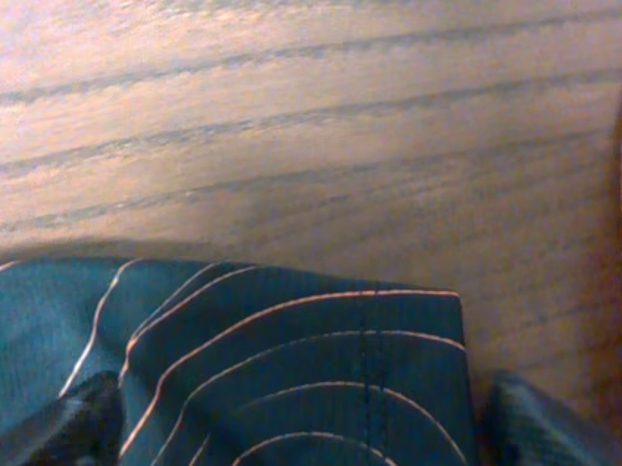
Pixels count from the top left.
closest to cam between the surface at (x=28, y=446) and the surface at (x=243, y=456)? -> surface at (x=28, y=446)
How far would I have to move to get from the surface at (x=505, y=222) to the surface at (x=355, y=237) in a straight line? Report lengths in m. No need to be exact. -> 0.03
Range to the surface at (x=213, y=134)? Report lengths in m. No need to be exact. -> 0.13
